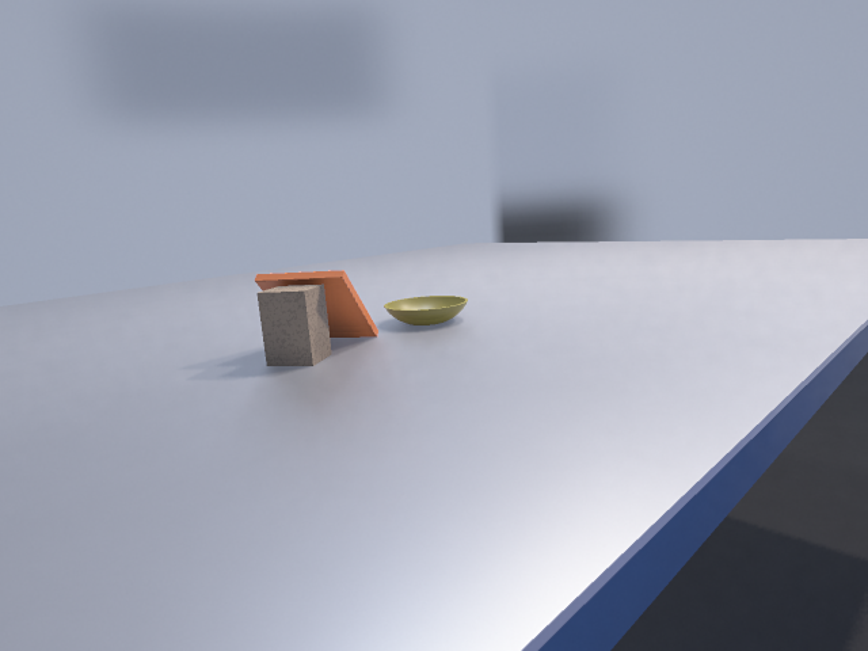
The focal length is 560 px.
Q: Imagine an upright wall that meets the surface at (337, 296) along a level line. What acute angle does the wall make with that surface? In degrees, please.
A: 46°
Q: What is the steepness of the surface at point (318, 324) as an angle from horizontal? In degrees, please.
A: 90°
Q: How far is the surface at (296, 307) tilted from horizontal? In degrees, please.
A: 90°
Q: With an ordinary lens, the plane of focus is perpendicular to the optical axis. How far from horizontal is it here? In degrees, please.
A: 78°
